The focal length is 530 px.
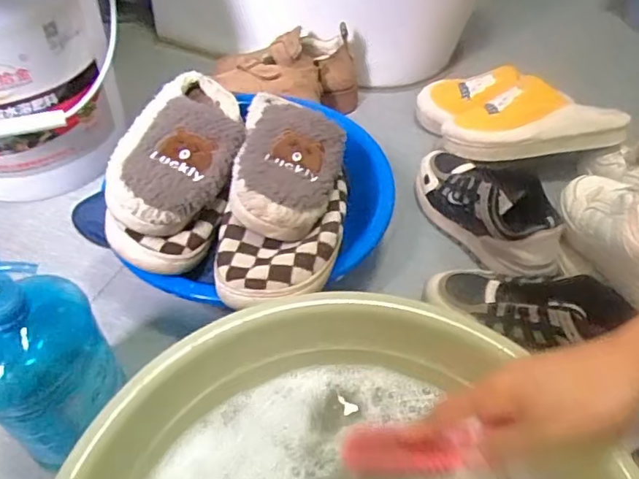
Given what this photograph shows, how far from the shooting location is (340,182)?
61.4 cm

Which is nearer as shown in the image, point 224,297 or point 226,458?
point 226,458

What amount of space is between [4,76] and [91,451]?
0.451m

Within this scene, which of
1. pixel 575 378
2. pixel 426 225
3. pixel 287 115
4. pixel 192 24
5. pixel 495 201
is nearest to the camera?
pixel 575 378

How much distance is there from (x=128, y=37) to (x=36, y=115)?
427 mm

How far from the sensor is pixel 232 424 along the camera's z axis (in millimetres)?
461

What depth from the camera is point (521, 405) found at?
318 millimetres

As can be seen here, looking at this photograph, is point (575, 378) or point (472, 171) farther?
point (472, 171)

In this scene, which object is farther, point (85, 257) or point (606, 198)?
point (85, 257)

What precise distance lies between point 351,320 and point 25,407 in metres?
0.269

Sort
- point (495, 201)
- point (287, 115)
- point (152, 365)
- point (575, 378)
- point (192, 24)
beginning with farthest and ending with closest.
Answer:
point (192, 24)
point (495, 201)
point (287, 115)
point (152, 365)
point (575, 378)

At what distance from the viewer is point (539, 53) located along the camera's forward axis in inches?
43.24

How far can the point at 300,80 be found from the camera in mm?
771

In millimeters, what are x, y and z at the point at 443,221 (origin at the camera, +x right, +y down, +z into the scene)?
(168, -24, 721)

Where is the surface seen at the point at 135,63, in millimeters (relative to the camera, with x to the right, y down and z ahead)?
(-349, -335, 1012)

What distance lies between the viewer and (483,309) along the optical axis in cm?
58.3

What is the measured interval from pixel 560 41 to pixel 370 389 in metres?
0.940

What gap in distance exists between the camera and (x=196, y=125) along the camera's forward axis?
1.845 ft

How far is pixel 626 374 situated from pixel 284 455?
26.7 centimetres

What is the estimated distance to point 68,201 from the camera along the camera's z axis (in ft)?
2.425

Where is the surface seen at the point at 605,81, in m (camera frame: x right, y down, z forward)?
(0.578, -0.320, 1.080)

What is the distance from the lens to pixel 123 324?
62.2 centimetres
